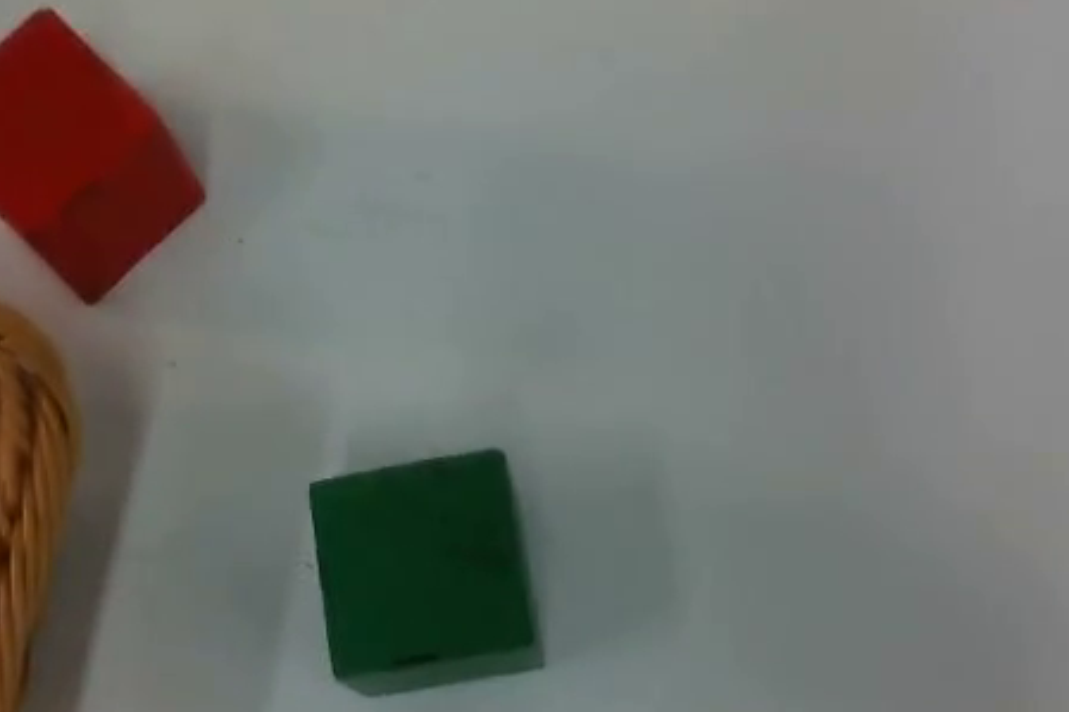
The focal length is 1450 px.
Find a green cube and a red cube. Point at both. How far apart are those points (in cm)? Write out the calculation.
Green cube: pixel (424, 570), depth ≈ 34.2 cm
Red cube: pixel (60, 151), depth ≈ 37.7 cm
Gap in the image plane ≈ 14.3 cm
Depth gap = 37.7 - 34.2 = 3.5 cm
Straight-line distance = √(gap in the image plane² + depth gap²) = √(14.3² + 3.5²) = 14.7 cm
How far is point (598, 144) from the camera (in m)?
0.415
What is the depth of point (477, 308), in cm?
40.7
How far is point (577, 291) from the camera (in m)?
0.405
